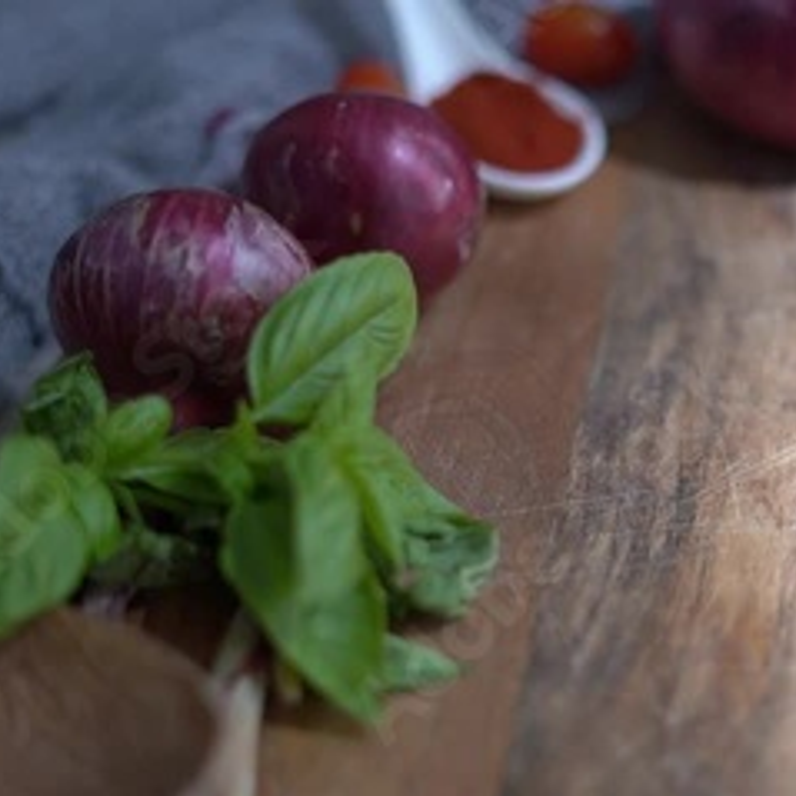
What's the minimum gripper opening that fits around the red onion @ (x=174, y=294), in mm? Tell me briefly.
Measured across, the red onion @ (x=174, y=294) comes to 57 mm.

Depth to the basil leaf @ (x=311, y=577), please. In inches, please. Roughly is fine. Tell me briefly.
From where the picture was taken, the basil leaf @ (x=311, y=577) is about 23 in away.

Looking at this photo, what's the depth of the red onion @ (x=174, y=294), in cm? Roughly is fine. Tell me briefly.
The range from the camera to the red onion @ (x=174, y=294) is 66 cm.

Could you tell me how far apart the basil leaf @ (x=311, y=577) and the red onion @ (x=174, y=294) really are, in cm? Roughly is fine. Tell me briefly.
The straight-line distance between the basil leaf @ (x=311, y=577) and the red onion @ (x=174, y=294) is 10 cm.

